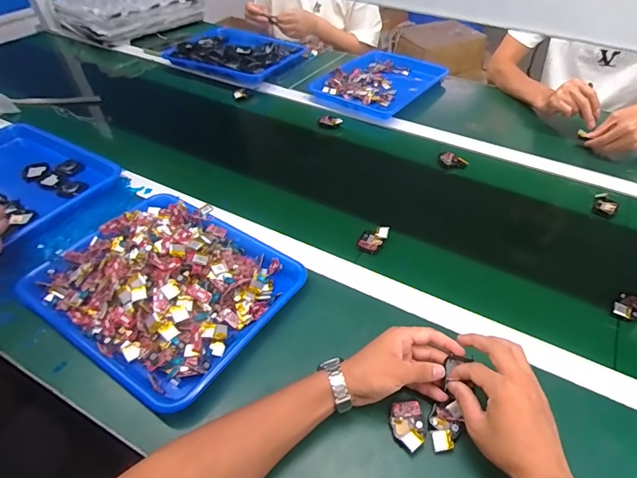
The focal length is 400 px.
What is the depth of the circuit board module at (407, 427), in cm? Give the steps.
Opposite edges: (402, 401), (413, 453)
Actual span ≈ 6.0 cm
Span in the image = √((413 - 402)² + (453 - 401)²) = 53 px
Depth = focal length × actual span / span in the image = 400 × 6.0 / 53 = 45.3 cm
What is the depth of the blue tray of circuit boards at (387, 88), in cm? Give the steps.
Opposite edges: (308, 89), (447, 71)
Actual span ≈ 36.8 cm
Span in the image = √((447 - 308)² + (89 - 71)²) = 140 px
Depth = focal length × actual span / span in the image = 400 × 36.8 / 140 = 105.1 cm
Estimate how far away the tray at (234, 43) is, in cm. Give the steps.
Opposite edges: (161, 55), (306, 48)
Actual span ≈ 41.1 cm
Span in the image = √((306 - 161)² + (55 - 48)²) = 145 px
Depth = focal length × actual span / span in the image = 400 × 41.1 / 145 = 113.4 cm
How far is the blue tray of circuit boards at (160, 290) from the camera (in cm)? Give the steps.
Opposite edges: (225, 222), (92, 362)
Actual span ≈ 27.1 cm
Span in the image = √((225 - 92)² + (362 - 222)²) = 193 px
Depth = focal length × actual span / span in the image = 400 × 27.1 / 193 = 56.2 cm
